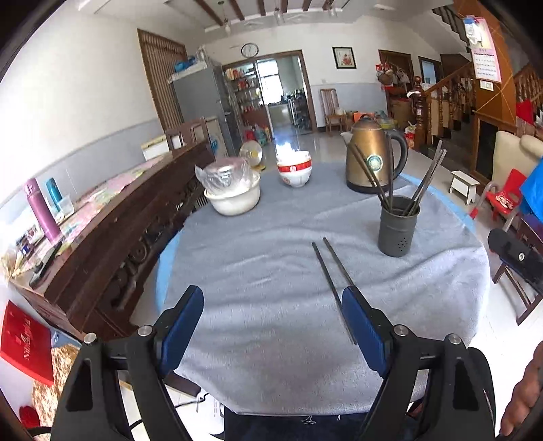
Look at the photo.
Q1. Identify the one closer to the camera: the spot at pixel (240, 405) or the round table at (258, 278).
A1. spot at pixel (240, 405)

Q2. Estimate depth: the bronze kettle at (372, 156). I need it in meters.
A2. 0.506

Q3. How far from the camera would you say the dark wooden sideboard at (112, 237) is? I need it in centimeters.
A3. 37.5

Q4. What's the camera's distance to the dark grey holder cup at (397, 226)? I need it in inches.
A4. 12.6

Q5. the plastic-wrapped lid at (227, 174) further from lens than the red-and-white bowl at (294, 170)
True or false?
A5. False

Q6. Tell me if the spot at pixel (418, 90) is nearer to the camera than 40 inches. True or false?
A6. False

